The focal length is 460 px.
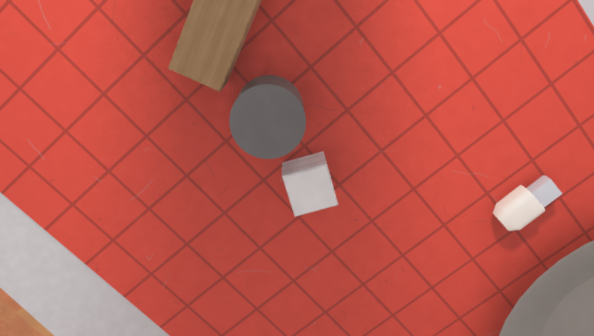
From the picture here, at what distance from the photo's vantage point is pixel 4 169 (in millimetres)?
302

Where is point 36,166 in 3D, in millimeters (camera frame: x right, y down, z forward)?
(-171, -1, 301)

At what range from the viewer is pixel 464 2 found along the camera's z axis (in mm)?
275

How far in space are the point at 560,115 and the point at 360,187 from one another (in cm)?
13.7

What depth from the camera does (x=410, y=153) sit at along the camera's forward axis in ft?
1.000

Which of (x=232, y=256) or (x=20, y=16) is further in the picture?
(x=232, y=256)

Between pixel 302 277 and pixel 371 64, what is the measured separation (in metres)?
0.158

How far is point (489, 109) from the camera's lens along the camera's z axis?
0.972ft

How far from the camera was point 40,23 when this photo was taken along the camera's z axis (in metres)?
0.273

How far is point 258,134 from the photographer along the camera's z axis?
0.258 meters

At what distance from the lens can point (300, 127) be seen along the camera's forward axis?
25.8 centimetres

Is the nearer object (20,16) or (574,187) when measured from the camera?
(20,16)

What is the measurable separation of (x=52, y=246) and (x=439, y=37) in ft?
0.968

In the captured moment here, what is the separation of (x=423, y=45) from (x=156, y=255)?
0.750ft

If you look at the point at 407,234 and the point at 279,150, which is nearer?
the point at 279,150

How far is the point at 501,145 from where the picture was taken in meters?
0.305

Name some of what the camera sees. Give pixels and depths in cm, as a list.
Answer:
- block (213, 40): 24.6 cm
- cylinder (267, 117): 25.5 cm
- plug (525, 203): 30.0 cm
- cube (309, 184): 28.0 cm

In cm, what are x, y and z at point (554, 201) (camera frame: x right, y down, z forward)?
(17.9, 2.3, 31.9)
